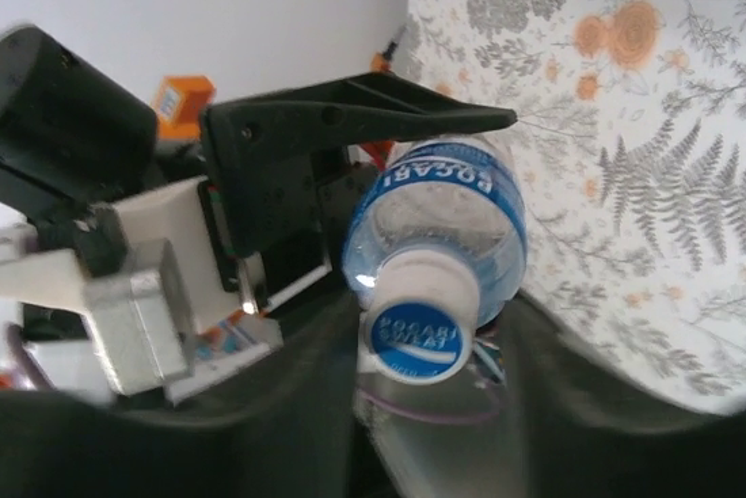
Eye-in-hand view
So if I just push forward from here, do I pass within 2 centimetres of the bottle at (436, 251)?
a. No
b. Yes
b. Yes
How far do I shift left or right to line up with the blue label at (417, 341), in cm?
left: 0.3 centimetres
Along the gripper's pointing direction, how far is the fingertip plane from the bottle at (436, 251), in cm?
1.3 centimetres
